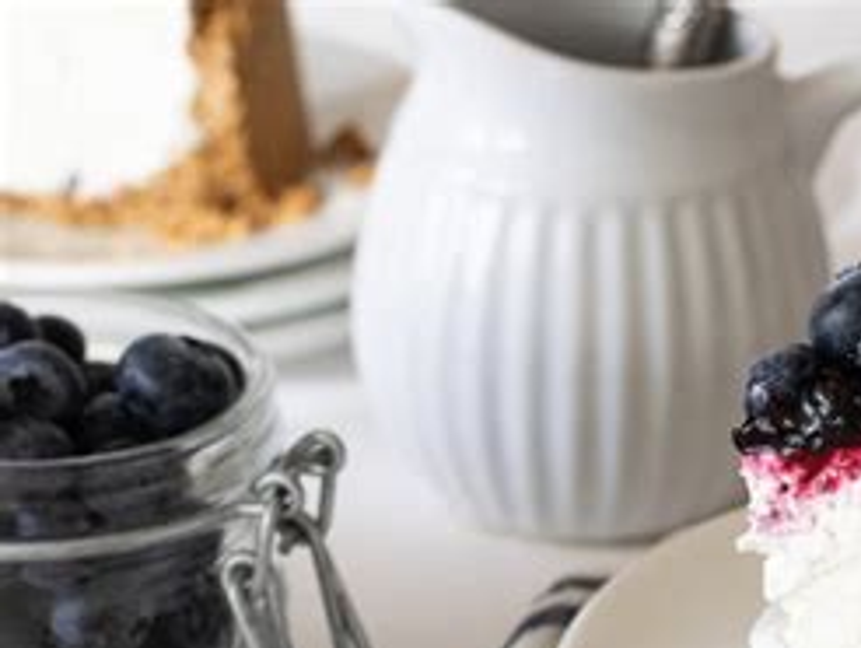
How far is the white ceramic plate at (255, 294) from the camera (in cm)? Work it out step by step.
Edges: (182, 299), (353, 258)
Real span ≈ 3.4 cm
Apparent span = √((353 - 182)² + (299 - 258)²) = 176 px
Focal length ≈ 3790 px
Distance from the camera = focal length × real span / apparent span = 3790 × 3.4 / 176 = 73.2 cm
